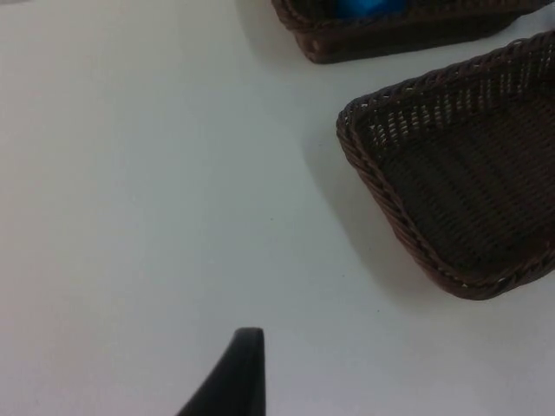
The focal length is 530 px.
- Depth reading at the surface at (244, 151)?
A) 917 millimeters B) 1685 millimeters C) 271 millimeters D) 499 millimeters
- D
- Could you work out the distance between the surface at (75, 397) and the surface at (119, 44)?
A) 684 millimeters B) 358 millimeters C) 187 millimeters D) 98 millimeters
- B
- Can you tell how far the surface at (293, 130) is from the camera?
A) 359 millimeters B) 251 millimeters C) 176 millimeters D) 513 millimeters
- D
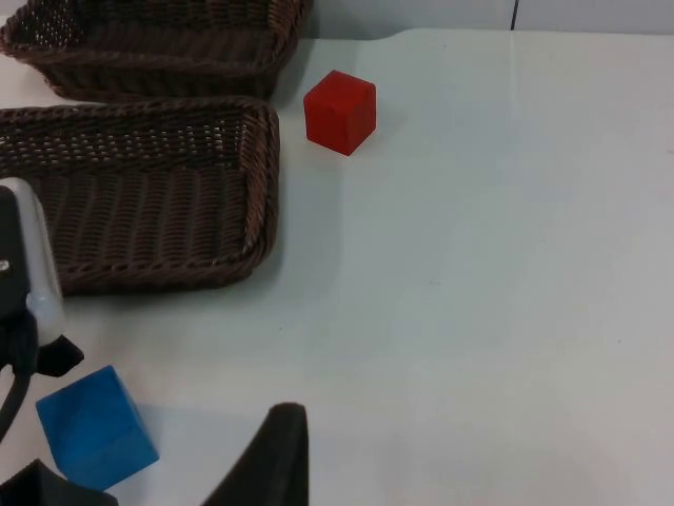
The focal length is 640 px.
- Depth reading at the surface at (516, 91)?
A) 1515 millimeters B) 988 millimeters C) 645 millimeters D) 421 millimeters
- C
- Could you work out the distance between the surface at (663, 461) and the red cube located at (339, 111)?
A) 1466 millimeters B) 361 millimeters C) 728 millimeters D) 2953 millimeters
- B
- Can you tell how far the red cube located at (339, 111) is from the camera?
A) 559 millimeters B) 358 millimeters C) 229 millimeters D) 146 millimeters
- A
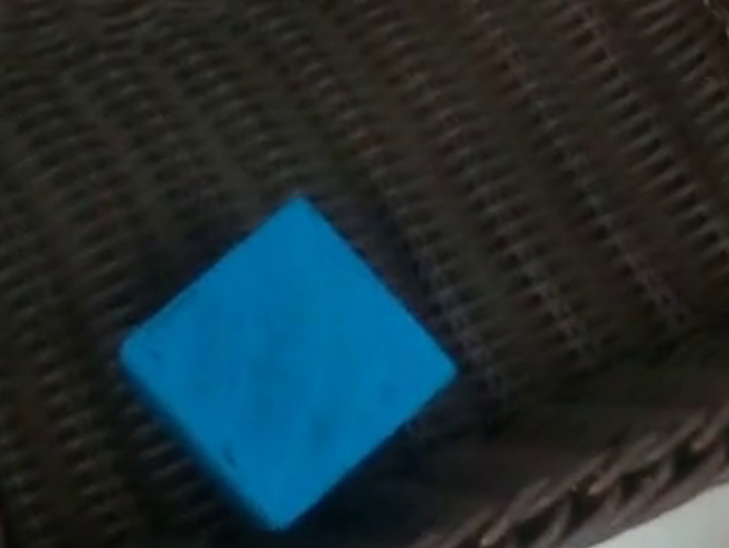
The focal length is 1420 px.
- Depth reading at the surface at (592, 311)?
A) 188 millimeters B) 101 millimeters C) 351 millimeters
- C
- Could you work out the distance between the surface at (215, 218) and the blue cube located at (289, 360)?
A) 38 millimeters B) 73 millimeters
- B
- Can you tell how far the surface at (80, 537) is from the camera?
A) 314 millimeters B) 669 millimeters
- A
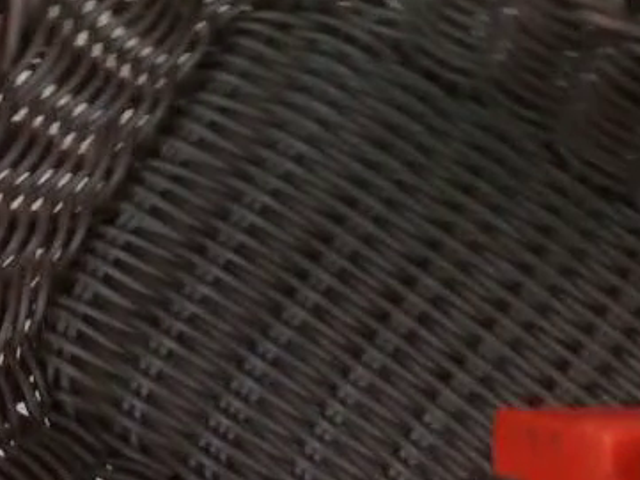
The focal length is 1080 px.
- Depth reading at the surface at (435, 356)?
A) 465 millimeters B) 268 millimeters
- B
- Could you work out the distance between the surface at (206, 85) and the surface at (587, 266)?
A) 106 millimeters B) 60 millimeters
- A
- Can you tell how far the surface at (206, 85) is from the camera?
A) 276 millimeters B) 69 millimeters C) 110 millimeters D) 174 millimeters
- A
